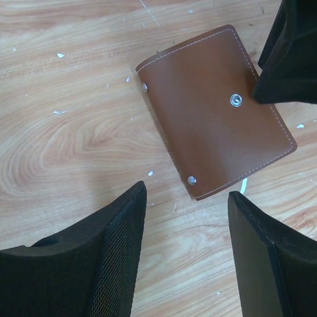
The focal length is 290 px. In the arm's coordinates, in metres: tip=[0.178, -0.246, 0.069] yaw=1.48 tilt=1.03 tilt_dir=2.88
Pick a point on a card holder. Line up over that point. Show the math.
Card holder: pixel (217, 112)
Where the gripper would land: (164, 197)
Offset right in the image: about 0.031 m
Offset up in the image: about 0.059 m
Image right, in the arm's axes = (cos(yaw), sin(yaw)) = (cos(1.48), sin(1.48)) = (0.091, 0.996)
Image up, in the arm's axes = (-sin(yaw), cos(yaw)) = (-0.996, 0.091)
Move = offset right * image right + offset up * image up = 0.031 * (0.091, 0.996) + 0.059 * (-0.996, 0.091) = (-0.056, 0.036) m
New position = tip + move = (0.178, -0.246) + (-0.056, 0.036) = (0.122, -0.210) m
Distance to move = sqrt((-0.056)^2 + 0.036^2) = 0.067 m
Lined up before moving (within 0.02 m)? 0.067 >= 0.02, so no
